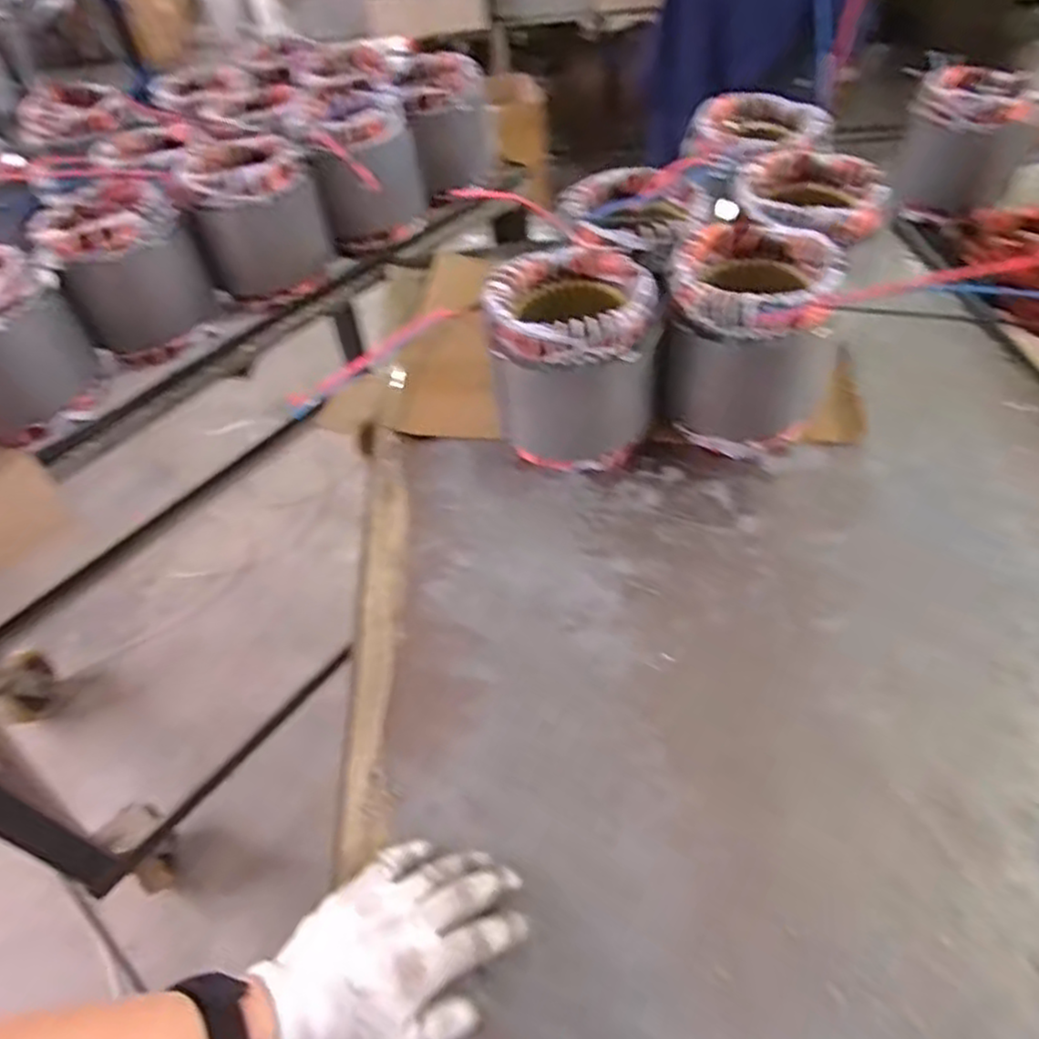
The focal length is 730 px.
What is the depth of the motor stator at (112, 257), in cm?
85.5
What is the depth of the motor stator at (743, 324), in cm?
68.5
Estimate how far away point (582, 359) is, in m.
0.624
